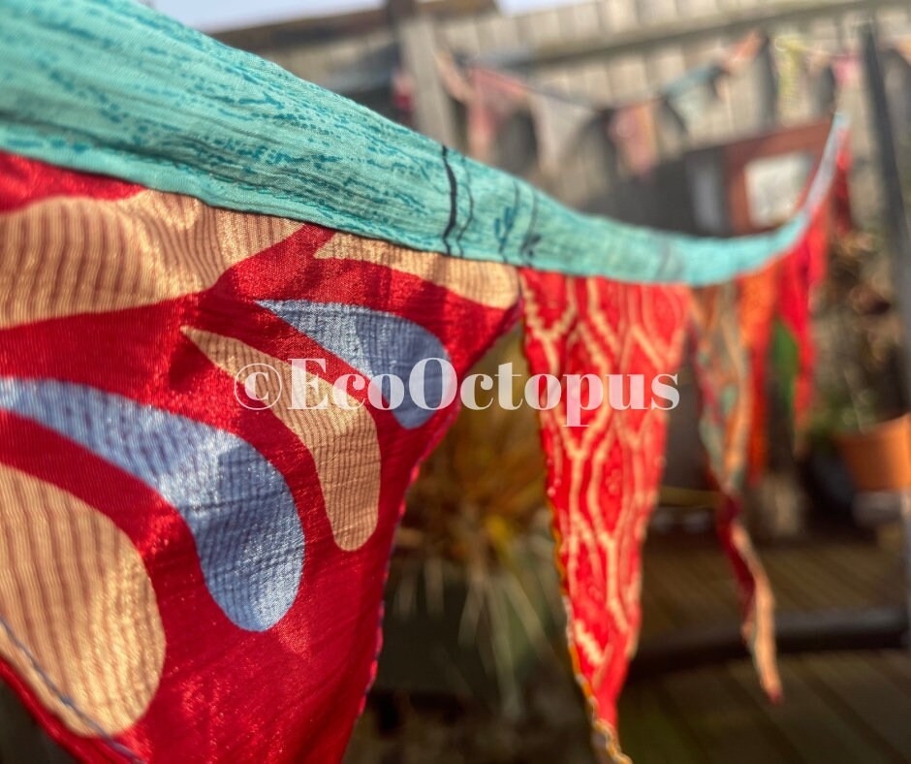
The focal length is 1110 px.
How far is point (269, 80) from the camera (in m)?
0.37
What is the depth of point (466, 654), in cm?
66.2
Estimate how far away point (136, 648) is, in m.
0.35
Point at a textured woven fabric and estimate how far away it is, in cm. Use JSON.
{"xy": [602, 460], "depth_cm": 46.9}
